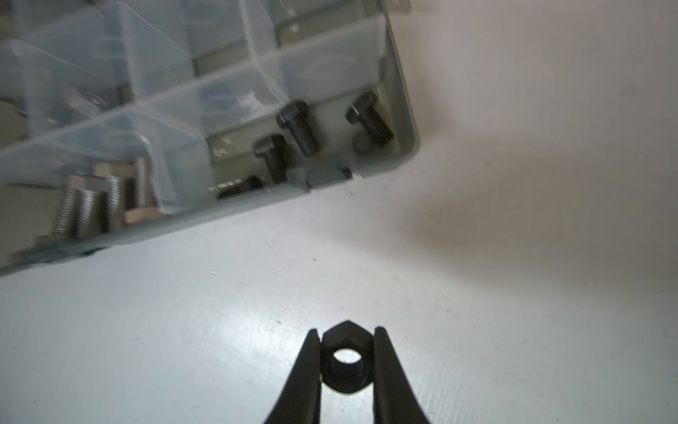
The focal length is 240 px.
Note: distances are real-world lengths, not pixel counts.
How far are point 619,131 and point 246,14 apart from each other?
247mm

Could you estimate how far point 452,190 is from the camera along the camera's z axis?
168mm

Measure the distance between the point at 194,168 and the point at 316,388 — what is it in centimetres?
16.7

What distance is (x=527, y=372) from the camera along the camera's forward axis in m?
0.16

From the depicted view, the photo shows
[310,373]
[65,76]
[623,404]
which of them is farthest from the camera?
[65,76]

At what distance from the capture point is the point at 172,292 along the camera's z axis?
187 mm

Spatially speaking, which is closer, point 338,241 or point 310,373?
point 310,373

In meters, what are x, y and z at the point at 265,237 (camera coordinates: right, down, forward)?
(-0.061, 0.021, 0.182)

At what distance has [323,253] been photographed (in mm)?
176

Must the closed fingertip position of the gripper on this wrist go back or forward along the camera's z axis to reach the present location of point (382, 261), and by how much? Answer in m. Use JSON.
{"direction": "forward", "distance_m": 0.075}

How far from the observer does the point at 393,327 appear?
0.17m

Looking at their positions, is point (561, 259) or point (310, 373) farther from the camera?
point (561, 259)

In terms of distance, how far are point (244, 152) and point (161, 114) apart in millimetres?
53

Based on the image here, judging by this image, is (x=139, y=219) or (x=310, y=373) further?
(x=139, y=219)

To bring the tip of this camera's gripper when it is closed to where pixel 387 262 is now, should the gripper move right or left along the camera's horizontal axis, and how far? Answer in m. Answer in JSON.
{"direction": "right", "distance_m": 0.030}

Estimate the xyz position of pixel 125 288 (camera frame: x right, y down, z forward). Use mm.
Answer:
(-178, 61, 192)

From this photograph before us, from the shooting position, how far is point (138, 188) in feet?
0.59

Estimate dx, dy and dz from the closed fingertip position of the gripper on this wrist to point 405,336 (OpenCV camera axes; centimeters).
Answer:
(4.2, 3.3, 7.1)

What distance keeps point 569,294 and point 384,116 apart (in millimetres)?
166

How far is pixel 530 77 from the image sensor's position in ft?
0.55

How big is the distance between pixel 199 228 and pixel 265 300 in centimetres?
7.6

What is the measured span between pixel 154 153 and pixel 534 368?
27.2 centimetres

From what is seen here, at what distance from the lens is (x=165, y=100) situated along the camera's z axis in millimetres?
143

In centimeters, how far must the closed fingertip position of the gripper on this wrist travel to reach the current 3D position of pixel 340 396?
10.4

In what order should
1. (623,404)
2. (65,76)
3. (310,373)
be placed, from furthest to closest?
(65,76) → (623,404) → (310,373)

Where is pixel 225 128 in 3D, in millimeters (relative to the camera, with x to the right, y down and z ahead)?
(-93, -58, 185)

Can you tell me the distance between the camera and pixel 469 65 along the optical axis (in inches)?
6.75
